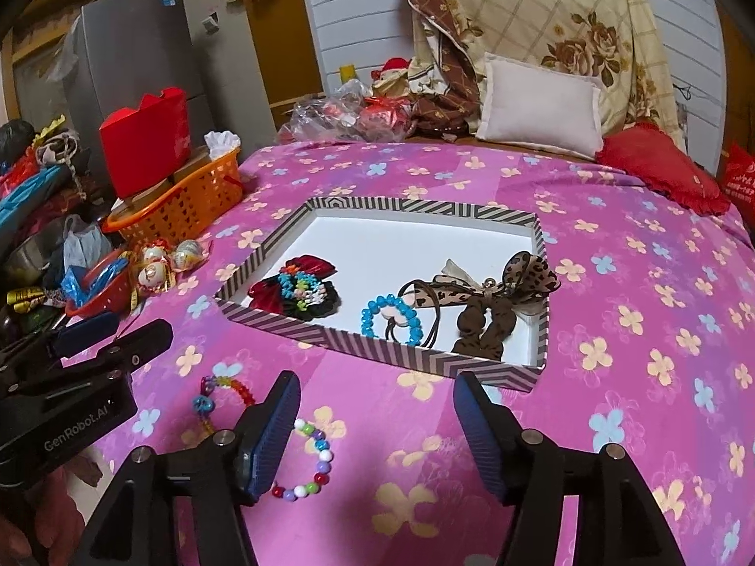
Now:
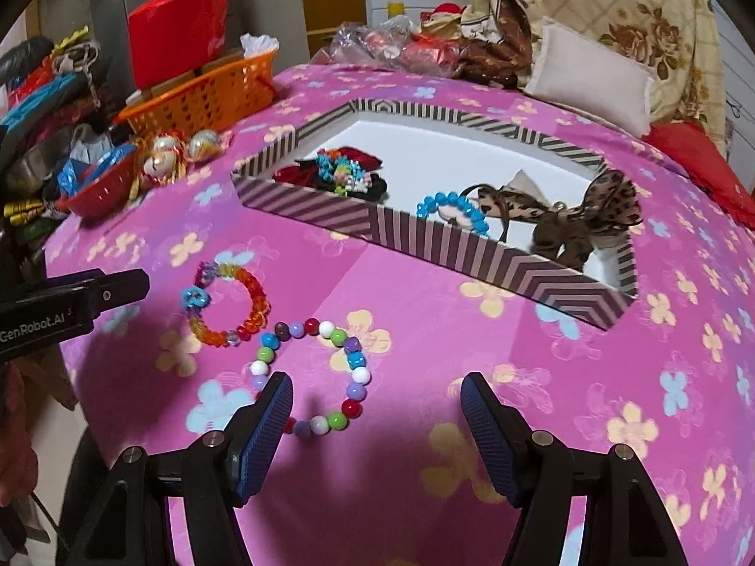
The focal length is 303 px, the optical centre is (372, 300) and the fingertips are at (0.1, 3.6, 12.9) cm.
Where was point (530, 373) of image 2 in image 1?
[453, 440]
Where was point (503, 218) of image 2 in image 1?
[436, 307]
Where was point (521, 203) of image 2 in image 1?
[451, 290]
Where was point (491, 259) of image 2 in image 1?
[415, 359]
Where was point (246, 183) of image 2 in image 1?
[226, 305]
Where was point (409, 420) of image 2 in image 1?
[363, 482]
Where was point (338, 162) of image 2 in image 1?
[297, 277]
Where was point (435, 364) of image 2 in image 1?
[379, 442]
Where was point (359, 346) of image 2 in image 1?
[323, 435]
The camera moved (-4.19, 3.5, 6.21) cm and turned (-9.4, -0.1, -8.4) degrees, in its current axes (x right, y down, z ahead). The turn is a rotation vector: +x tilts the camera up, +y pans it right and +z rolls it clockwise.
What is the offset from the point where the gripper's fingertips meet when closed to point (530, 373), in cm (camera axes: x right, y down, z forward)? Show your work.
In image 1: (453, 440)
Lens distortion: too large to triangulate
Estimated depth ~ 15.0 cm
Right of the camera ~ 8.9 cm
Down from the camera ~ 4.1 cm
Offset = (right, down, depth) - fingertips = (8.9, 4.1, 15.0) - (0.1, 3.6, 12.9) = (8.8, 0.5, 2.1) cm
Is that point where the fingertips would close? no
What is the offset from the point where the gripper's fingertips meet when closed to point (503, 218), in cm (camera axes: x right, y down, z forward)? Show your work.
In image 1: (436, 307)
Lens distortion: too large to triangulate
Estimated depth ~ 21.8 cm
Right of the camera ~ 10.4 cm
Down from the camera ~ -6.5 cm
Offset = (right, down, depth) - fingertips = (10.4, -6.5, 21.8) - (0.1, 3.6, 12.9) = (10.3, -10.1, 8.9) cm
Is that point where the fingertips would close? no
